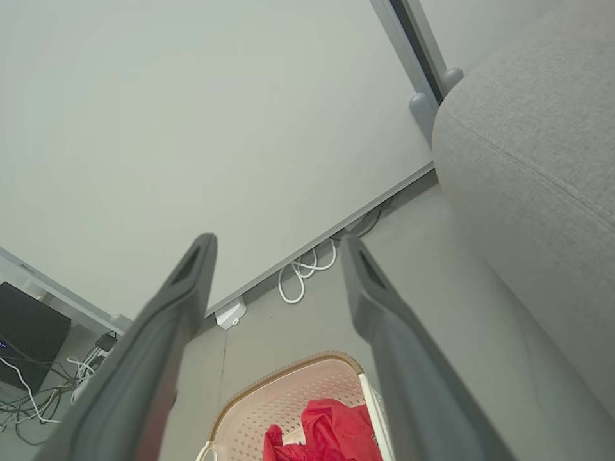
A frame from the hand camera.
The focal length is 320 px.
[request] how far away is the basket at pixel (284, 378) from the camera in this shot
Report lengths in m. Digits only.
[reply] 0.500
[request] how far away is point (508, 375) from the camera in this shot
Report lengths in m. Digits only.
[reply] 0.464
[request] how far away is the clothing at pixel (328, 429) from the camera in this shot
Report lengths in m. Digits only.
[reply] 0.429
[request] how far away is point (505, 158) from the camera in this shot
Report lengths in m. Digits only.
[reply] 0.286
